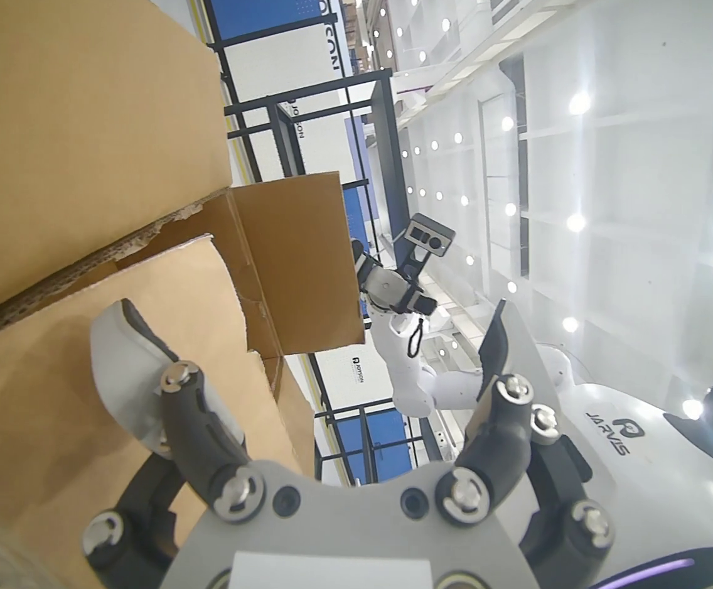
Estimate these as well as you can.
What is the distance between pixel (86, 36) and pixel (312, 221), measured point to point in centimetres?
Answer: 24.0 centimetres
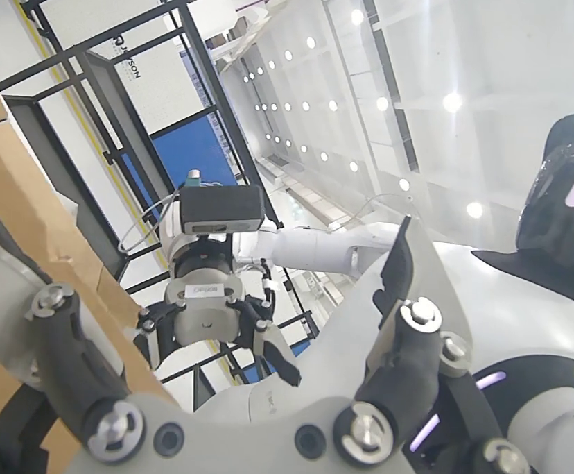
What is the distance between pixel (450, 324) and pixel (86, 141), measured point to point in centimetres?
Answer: 322.4 centimetres
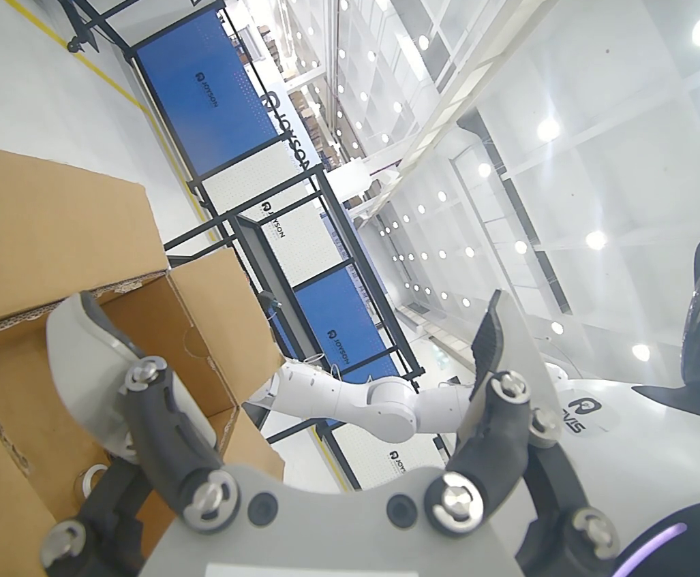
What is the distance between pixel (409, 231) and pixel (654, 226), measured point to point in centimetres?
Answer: 421.6 centimetres
